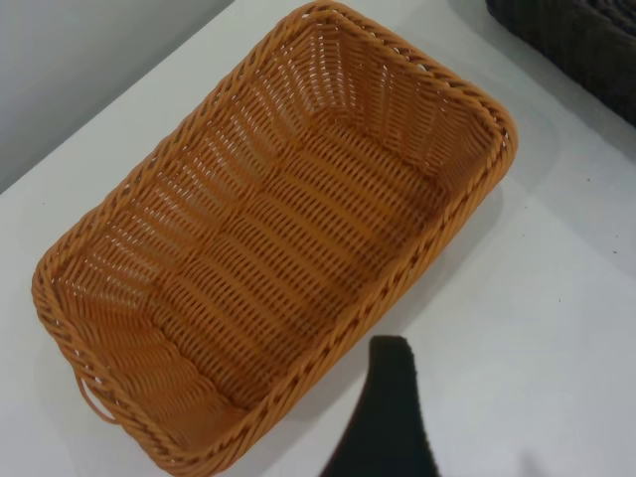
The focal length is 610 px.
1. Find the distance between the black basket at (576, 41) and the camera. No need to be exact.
~464 mm
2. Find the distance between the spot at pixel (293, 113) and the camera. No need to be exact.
~556 mm
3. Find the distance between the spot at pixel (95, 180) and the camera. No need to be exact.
~617 mm
